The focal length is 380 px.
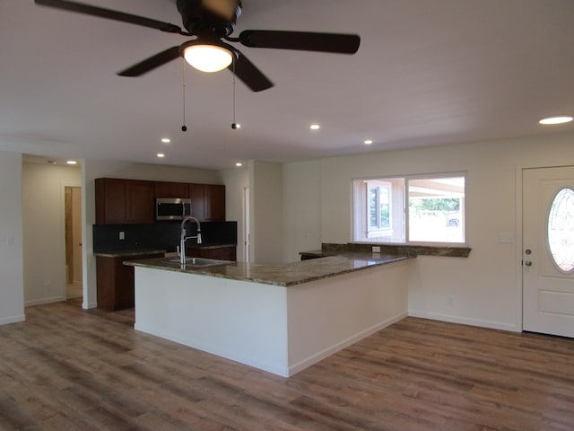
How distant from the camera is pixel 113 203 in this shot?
5996 mm

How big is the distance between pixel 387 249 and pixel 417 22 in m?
3.97

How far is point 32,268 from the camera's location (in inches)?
247

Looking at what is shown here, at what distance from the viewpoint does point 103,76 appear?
244 cm

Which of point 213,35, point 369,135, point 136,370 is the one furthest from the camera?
point 369,135

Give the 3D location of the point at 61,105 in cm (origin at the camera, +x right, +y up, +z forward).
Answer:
(-180, 88, 304)

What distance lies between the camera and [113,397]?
2.94 meters

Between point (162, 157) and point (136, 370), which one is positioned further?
point (162, 157)

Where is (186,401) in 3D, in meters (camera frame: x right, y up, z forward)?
(-0.76, -1.40, 2.86)

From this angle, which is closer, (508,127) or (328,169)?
(508,127)

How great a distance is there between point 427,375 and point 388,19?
286cm

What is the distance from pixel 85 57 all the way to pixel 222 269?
2.29 m

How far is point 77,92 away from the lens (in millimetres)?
2732

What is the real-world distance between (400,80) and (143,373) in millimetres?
3179

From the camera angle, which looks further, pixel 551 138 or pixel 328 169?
pixel 328 169

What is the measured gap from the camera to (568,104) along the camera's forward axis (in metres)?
3.08

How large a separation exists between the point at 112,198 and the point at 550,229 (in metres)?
5.99

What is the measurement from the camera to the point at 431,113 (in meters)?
3.38

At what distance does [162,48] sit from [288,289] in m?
2.07

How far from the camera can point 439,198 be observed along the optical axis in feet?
16.8

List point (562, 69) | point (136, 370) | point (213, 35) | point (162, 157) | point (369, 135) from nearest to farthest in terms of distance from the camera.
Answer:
point (213, 35) < point (562, 69) < point (136, 370) < point (369, 135) < point (162, 157)

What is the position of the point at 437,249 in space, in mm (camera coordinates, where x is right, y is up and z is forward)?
(1972, -442, 5004)

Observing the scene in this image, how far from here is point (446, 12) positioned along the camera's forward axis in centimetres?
168
